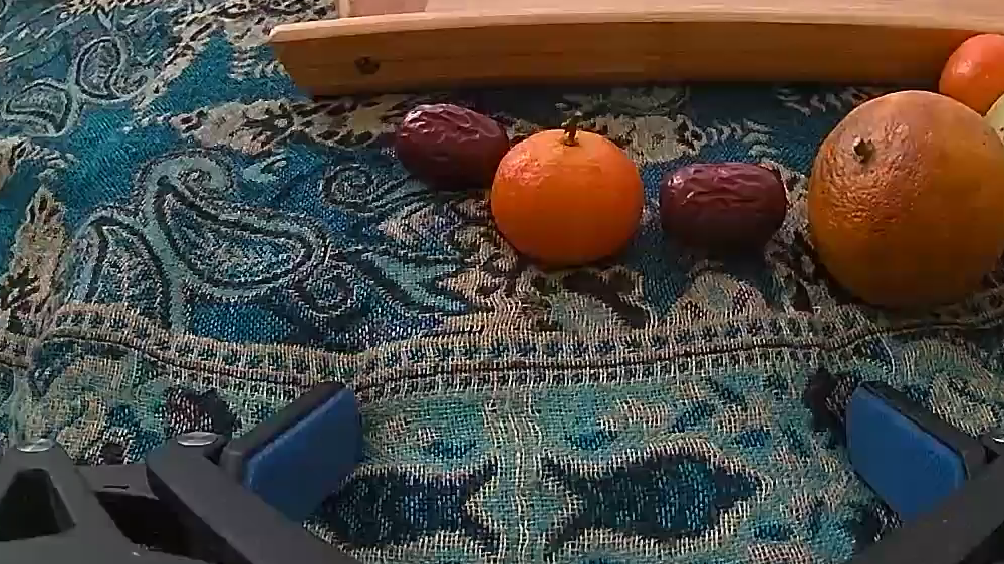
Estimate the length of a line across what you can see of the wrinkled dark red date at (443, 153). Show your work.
Real size ≈ 2.2 cm
Edge pixels: (428, 182), (469, 109)
Size in pixels = √((469 - 428)² + (182 - 109)²) = 84 px
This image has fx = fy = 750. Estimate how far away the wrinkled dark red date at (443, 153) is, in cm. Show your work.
Depth = focal length · real size / size in pixels = 750 · 2.2 / 84 = 19.6 cm
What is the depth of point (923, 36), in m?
0.23
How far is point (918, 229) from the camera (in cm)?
15.4
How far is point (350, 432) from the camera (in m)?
0.13
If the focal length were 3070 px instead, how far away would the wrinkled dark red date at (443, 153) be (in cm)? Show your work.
Depth = focal length · real size / size in pixels = 3070 · 2.2 / 84 = 80.4 cm
